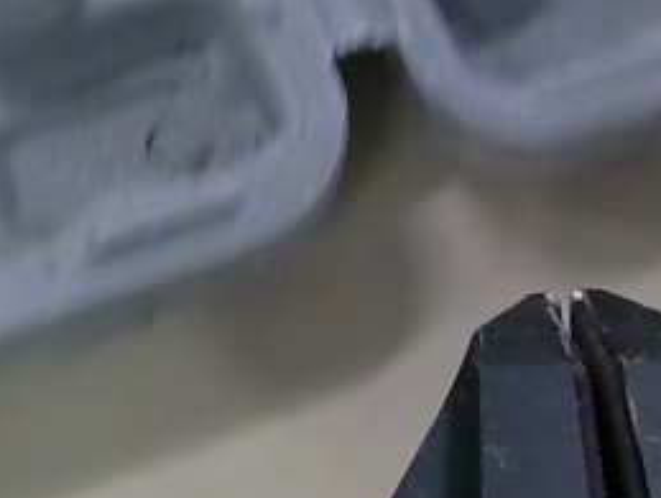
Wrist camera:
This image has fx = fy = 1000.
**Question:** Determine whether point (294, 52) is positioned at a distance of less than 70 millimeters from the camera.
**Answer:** No

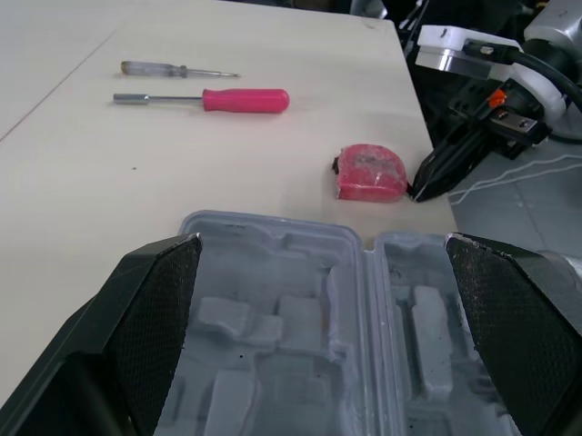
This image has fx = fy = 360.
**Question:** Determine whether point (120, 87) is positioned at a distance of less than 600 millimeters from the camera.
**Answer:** Yes

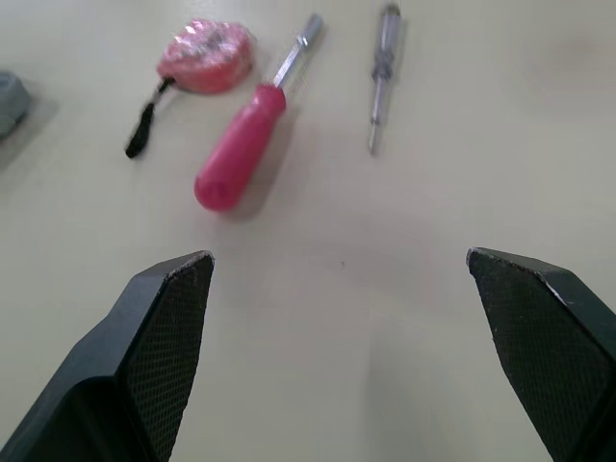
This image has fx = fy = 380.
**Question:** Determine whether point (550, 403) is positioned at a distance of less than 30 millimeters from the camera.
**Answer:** No

